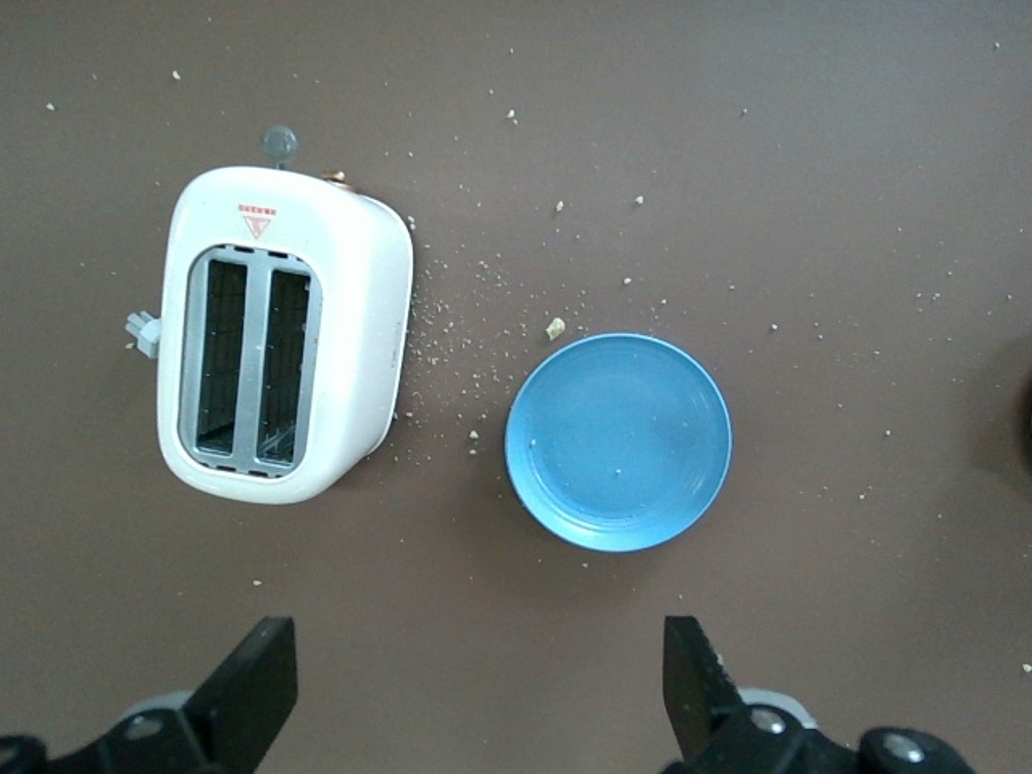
Roughly where is the white toaster relative to the camera, in mm? Use x right, y up, z backward for the axes and give x, y, z.
(-155, 68, -414)
